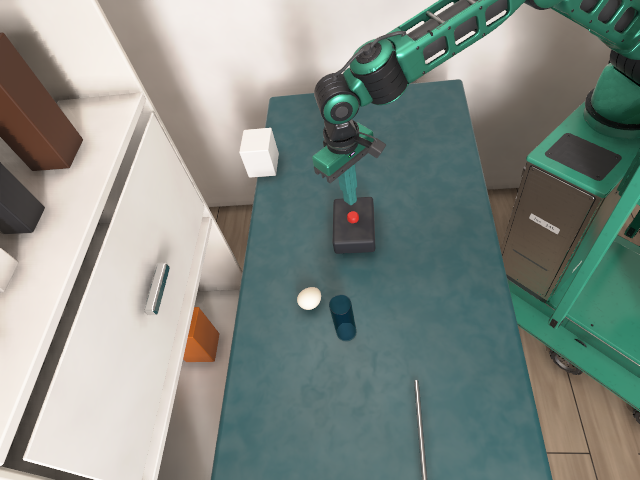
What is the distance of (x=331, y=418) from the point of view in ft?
2.940

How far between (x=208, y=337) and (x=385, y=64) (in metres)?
0.897

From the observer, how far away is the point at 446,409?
0.876 m

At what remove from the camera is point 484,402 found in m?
0.874

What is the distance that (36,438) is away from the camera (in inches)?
21.64

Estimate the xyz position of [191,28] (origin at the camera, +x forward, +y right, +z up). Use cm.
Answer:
(148.7, -41.7, 68.6)

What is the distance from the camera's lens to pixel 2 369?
0.558 metres

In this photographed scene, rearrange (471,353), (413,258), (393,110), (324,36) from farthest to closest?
(324,36)
(393,110)
(413,258)
(471,353)

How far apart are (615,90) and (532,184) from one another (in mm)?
281

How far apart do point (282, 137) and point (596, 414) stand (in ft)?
4.434

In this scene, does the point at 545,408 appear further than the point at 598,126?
Yes

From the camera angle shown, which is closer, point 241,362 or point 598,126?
point 241,362

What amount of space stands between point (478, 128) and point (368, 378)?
1.228 m

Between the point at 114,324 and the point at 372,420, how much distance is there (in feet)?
1.649

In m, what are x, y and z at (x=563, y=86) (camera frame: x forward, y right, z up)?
(1.615, 0.858, 0.541)

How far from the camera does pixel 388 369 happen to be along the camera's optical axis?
3.069ft

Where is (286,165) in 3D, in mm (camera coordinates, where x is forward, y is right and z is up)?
(1312, -96, 213)

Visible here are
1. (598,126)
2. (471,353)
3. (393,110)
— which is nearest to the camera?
(471,353)

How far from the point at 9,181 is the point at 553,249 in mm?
1289

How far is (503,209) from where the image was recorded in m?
2.015

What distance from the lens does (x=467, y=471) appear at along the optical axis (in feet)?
2.664

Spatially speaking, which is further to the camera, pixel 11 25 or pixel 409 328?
pixel 409 328

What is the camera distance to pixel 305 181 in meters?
1.266
